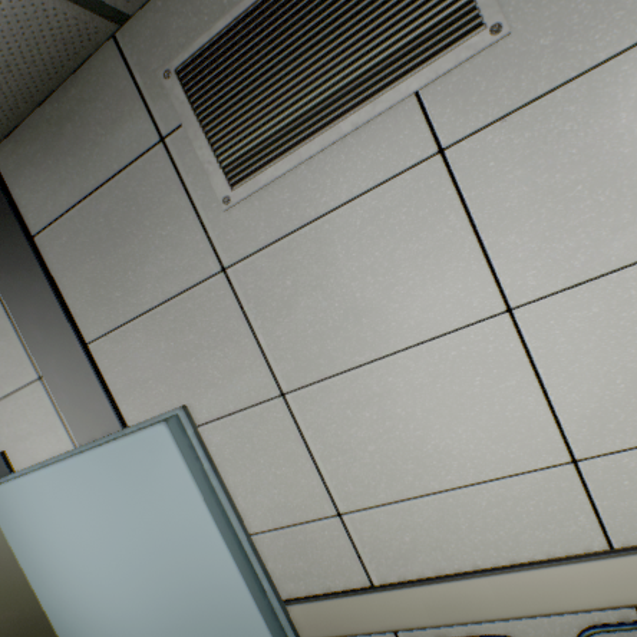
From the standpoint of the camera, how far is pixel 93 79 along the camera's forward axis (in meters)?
1.67

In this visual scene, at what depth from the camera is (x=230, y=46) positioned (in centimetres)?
143

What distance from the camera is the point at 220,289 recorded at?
165 cm

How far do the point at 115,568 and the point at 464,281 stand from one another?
1.83 metres

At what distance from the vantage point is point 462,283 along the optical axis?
4.35 ft

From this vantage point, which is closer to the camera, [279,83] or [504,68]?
[504,68]

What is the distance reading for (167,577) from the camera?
179cm

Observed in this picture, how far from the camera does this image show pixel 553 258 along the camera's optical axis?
4.01 feet

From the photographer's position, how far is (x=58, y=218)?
6.14ft

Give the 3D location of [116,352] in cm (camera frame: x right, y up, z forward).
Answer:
(-82, -14, 190)

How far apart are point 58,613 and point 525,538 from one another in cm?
224

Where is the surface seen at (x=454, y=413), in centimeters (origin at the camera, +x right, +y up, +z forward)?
(43, -30, 141)

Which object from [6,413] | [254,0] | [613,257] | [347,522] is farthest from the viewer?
[6,413]

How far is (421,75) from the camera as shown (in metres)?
1.24

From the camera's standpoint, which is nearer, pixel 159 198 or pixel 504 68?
pixel 504 68

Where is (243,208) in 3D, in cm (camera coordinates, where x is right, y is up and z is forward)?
(-25, 36, 155)

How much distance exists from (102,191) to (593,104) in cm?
162

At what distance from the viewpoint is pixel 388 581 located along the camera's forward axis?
1635mm

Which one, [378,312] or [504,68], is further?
[378,312]

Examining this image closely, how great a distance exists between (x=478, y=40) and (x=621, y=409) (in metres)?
1.05

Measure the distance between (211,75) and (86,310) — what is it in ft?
3.44

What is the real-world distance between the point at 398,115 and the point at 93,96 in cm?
111

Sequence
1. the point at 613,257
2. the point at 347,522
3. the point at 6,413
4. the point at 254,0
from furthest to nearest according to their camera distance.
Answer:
the point at 6,413
the point at 347,522
the point at 254,0
the point at 613,257
